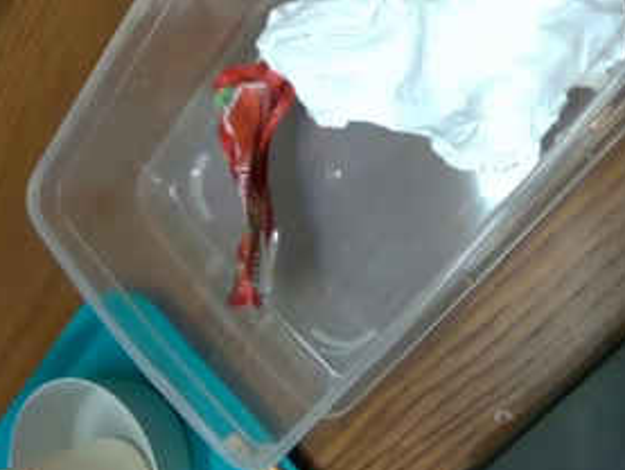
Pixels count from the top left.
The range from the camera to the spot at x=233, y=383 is 17.5 in.
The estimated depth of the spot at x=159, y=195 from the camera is 17.9 in.
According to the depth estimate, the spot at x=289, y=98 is 15.3 in from the camera.
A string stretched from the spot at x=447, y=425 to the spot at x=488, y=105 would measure 6.7 in.
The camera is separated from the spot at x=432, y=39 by 13.0 in.
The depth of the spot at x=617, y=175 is 13.3 in.
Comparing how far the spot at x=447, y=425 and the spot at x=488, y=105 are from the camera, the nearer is the spot at x=488, y=105.
